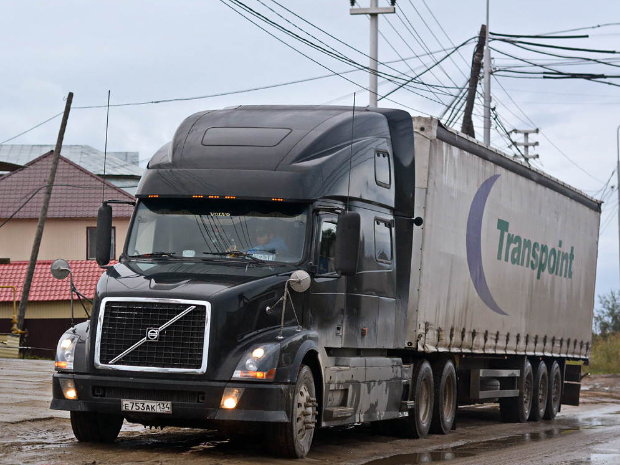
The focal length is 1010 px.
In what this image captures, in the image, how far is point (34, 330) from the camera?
130 ft

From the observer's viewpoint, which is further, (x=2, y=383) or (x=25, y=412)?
(x=2, y=383)

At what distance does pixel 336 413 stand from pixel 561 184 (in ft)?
34.1

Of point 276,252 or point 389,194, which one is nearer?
point 276,252

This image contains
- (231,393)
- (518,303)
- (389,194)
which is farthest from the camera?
(518,303)

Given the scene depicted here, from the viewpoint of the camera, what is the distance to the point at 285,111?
1204 centimetres

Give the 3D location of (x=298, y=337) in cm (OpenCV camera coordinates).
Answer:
(-11, 104, 999)

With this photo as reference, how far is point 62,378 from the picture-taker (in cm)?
984

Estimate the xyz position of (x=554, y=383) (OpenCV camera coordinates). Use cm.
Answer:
(476, 293, 1973)

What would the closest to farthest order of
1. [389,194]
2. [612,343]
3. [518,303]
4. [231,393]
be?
[231,393] < [389,194] < [518,303] < [612,343]

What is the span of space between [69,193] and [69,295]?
249 inches

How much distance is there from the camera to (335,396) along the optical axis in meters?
10.9

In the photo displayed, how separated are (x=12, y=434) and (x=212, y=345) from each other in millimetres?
2836

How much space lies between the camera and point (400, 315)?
513 inches

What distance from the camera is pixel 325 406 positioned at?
34.8 feet

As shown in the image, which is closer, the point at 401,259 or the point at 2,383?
the point at 401,259

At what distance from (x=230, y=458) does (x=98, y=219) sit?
9.70ft

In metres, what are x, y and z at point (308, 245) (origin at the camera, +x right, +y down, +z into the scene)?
(-0.01, 0.14, 10.50)

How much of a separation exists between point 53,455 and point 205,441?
251 centimetres

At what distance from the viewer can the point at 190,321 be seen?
31.0 ft

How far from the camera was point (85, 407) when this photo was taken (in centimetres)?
970

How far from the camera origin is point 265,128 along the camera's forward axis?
444 inches

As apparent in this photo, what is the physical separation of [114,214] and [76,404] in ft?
99.5
